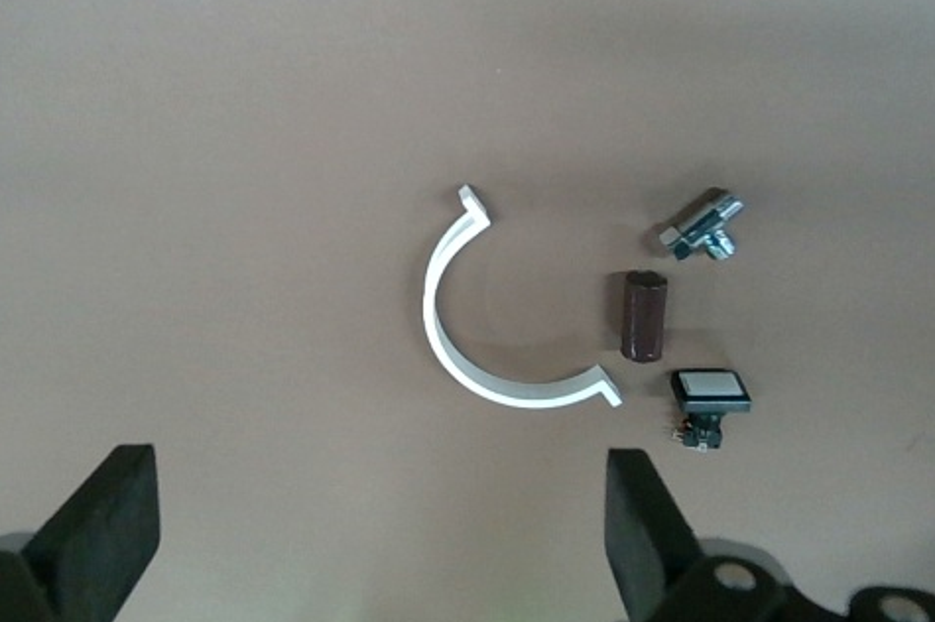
The clip at (477, 376) lies ahead of the gripper tips, along the gripper axis, by 0.398 m.
To grasp the clip at (477, 376), the jaws have to slide right.
